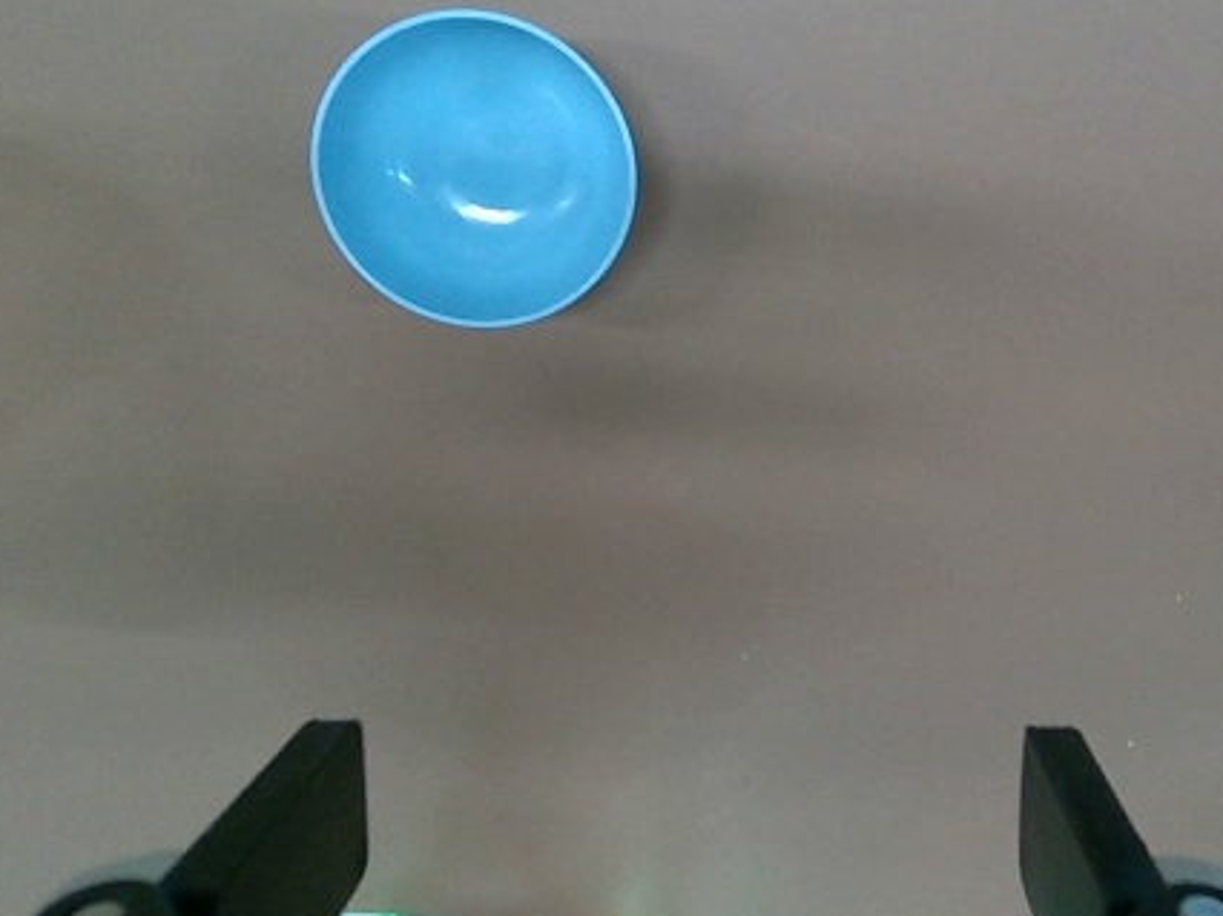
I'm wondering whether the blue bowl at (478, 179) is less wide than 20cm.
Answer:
yes
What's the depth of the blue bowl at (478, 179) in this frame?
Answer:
50.0cm
